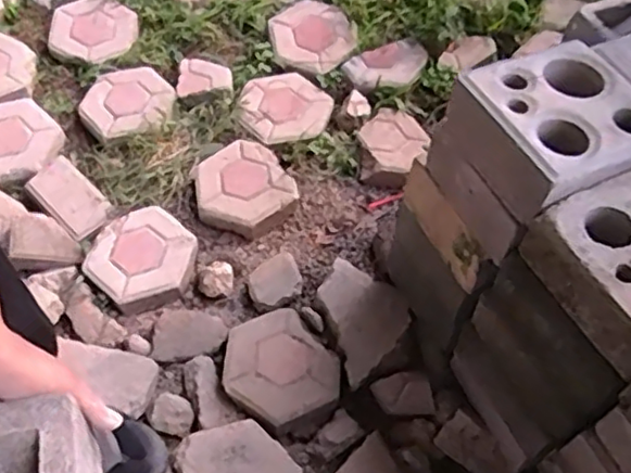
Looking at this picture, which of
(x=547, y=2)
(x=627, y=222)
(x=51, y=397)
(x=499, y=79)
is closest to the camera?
(x=51, y=397)

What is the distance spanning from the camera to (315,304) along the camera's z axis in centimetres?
123.2

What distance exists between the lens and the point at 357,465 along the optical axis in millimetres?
1074

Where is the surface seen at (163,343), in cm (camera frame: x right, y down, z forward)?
(-27.7, 19.5, 120.4)

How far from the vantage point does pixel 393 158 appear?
1412 mm

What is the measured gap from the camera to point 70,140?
4.807ft

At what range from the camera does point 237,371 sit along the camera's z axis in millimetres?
1151

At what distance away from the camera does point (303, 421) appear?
1.16 meters

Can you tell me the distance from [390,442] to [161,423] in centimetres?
38.8

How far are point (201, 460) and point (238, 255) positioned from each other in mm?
407

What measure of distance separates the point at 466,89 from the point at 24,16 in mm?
1224

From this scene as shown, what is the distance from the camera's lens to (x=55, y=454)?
1.248ft

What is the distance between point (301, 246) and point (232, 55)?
0.53 meters

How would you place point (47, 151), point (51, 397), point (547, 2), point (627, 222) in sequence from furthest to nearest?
1. point (547, 2)
2. point (47, 151)
3. point (627, 222)
4. point (51, 397)

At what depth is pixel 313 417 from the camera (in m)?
1.15

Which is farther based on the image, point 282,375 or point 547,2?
point 547,2

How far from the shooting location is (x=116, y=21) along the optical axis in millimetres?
1587

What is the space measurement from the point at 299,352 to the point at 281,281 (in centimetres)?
13.7

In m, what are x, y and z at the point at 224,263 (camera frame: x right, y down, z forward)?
(-0.173, 0.051, 1.261)

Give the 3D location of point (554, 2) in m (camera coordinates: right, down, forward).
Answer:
(0.550, -0.541, 1.622)

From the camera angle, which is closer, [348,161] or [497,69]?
[497,69]

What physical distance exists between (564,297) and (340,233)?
0.60 meters

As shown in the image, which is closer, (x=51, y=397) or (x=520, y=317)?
(x=51, y=397)
